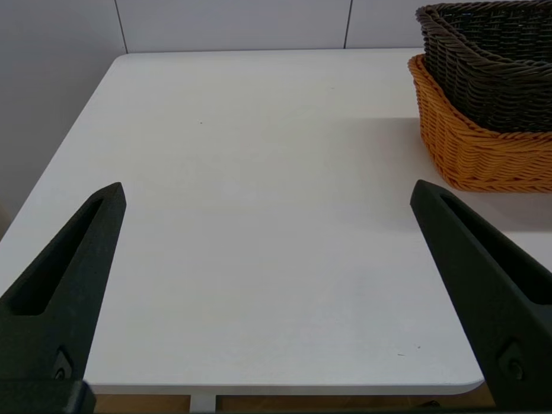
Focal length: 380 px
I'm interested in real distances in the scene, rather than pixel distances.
The straight-line distance between point 526,199 and point 23,130 is eighty-nine centimetres.
For point 526,199 versus point 364,28, the deeper object is point 364,28.
Of point 86,375 and point 291,289, the more distant from the viewpoint is point 291,289.
Between point 364,394 and point 522,111, the one closer to the camera is point 364,394.
From where the picture was taken, point 23,130 is about seventy-seven centimetres away.
The direct distance between point 86,375 and point 291,289 works out to seventeen centimetres.
